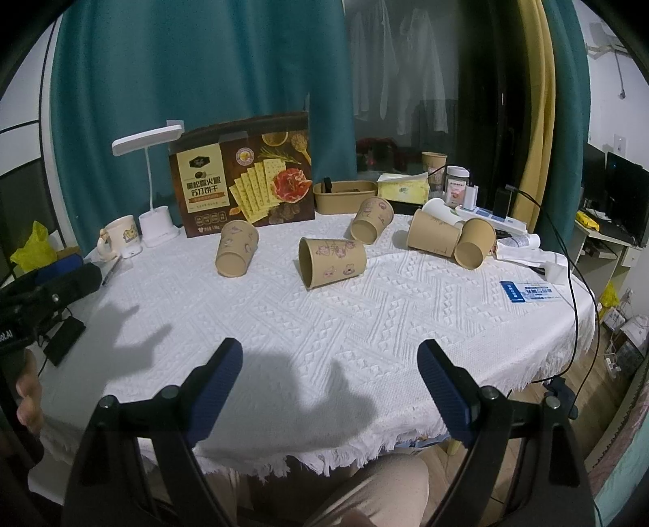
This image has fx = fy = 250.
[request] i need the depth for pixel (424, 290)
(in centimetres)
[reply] 34.0 centimetres
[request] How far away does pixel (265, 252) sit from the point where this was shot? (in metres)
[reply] 0.462 metres
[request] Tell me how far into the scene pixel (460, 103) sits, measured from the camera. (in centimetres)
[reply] 91.6 centimetres
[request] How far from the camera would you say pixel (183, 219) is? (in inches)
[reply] 20.6 inches
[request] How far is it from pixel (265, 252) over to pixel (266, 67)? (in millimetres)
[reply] 492 millimetres
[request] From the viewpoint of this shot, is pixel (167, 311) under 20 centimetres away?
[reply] no
